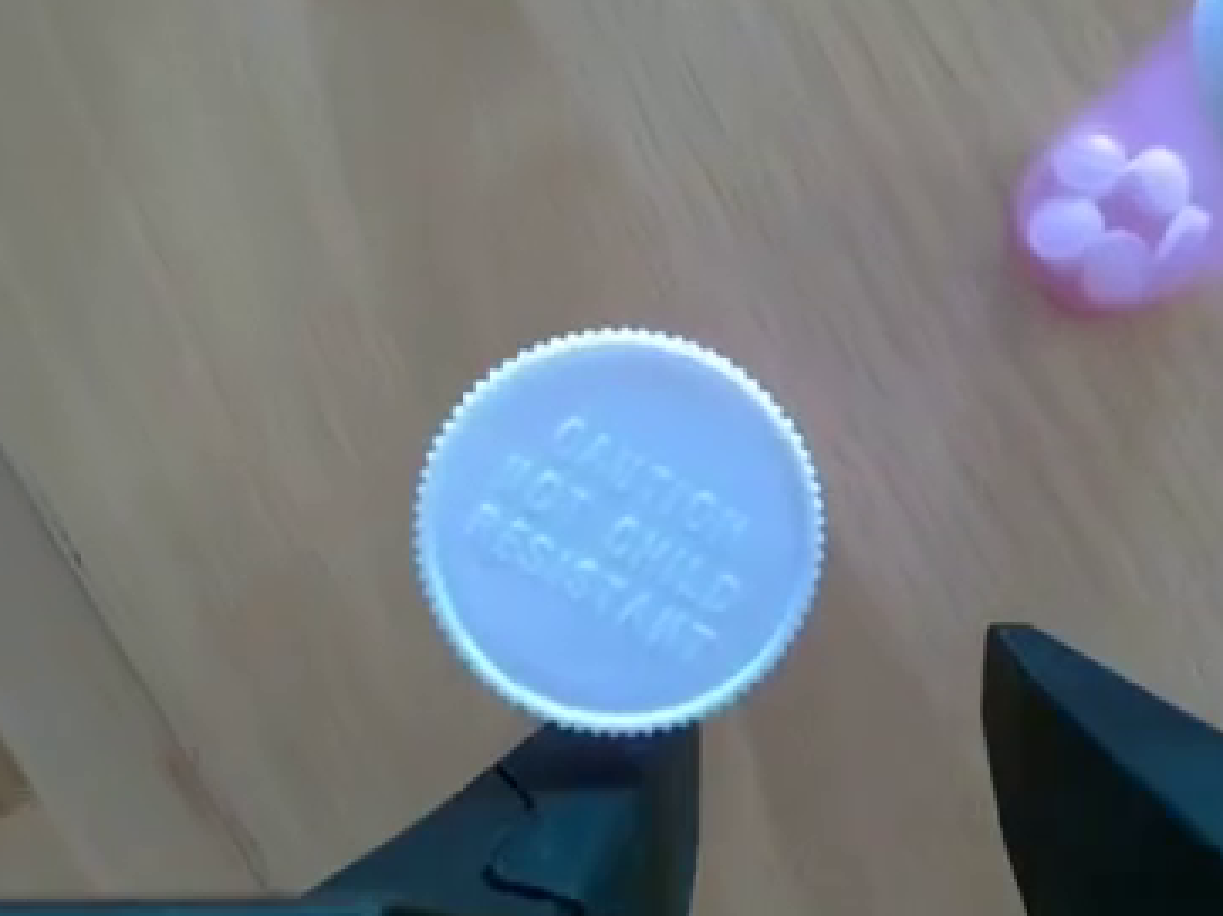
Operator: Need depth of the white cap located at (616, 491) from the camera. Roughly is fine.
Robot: 7 cm
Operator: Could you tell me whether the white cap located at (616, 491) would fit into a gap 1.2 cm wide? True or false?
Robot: false
